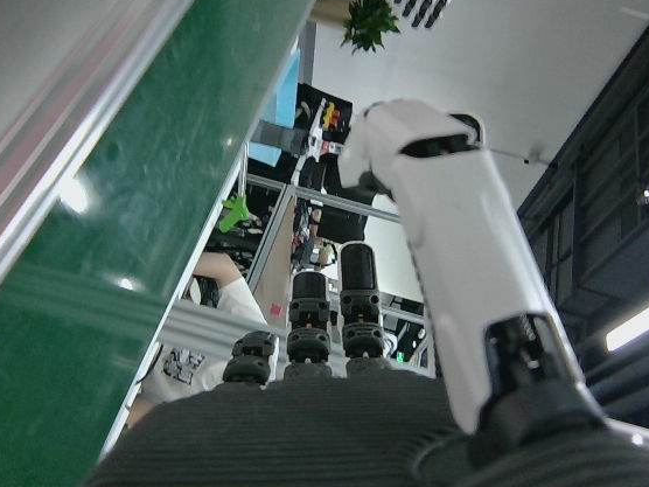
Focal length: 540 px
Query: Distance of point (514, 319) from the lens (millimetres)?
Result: 76 millimetres.
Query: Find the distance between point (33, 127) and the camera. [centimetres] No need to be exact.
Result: 30 centimetres.
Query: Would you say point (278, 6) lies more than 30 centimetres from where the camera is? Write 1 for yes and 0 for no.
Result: 1
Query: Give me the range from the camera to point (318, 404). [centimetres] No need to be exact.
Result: 9 centimetres.
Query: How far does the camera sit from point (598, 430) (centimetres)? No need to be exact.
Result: 7 centimetres.
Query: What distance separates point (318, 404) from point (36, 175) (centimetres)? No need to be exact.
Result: 25 centimetres.
